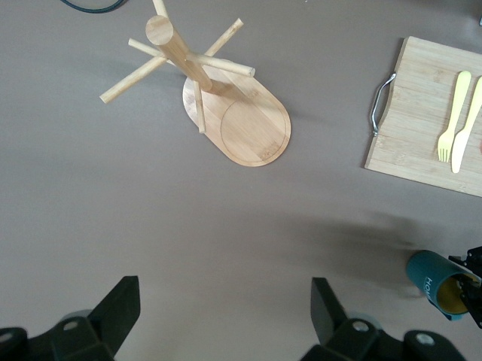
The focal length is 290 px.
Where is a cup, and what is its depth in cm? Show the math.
Location: (442, 283)
Opposite edges: (429, 301), (451, 260)
Apparent span = sqrt((451 - 429)^2 + (301 - 260)^2) = 47 px
True span ≈ 8.5 cm
Distance from the camera = focal length * true span / apparent span = 290 * 8.5 / 47 = 52.4 cm
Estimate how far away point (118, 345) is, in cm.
12.7
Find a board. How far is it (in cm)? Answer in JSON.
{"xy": [406, 131], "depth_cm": 52.6}
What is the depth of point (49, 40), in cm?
52.0
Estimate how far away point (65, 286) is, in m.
0.60
